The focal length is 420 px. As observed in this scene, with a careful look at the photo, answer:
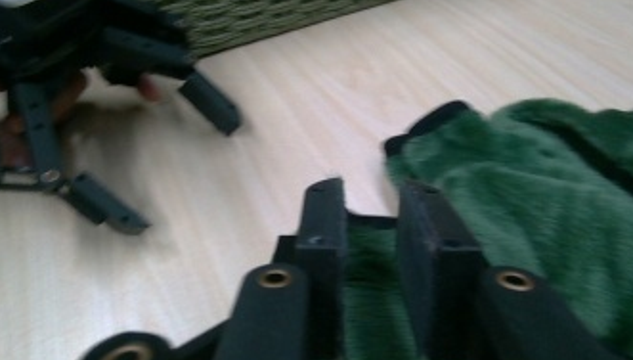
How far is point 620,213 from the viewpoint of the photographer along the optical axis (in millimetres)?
163

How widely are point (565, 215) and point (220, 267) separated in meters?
0.158

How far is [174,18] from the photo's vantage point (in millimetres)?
248

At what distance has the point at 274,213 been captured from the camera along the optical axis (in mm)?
226

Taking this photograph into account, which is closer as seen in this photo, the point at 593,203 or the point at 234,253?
the point at 593,203

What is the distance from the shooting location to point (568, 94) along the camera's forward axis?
0.273m

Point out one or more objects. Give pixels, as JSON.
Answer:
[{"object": "cloth", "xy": [593, 190]}]

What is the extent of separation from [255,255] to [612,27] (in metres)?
0.328

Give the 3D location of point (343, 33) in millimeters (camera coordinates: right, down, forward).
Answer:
(22, -118, 334)

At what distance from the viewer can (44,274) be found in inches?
8.33

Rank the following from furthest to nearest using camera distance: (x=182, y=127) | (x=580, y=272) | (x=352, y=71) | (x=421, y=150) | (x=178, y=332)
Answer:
1. (x=352, y=71)
2. (x=182, y=127)
3. (x=421, y=150)
4. (x=178, y=332)
5. (x=580, y=272)

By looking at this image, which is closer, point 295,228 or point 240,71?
point 295,228

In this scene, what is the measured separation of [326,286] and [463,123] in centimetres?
15.5

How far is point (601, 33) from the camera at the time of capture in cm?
31.7

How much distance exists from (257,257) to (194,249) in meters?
0.034

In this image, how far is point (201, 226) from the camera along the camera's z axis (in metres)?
0.223

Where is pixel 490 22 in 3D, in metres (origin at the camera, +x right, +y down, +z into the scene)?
(0.142, -0.129, 0.335)

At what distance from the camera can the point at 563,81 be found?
283mm
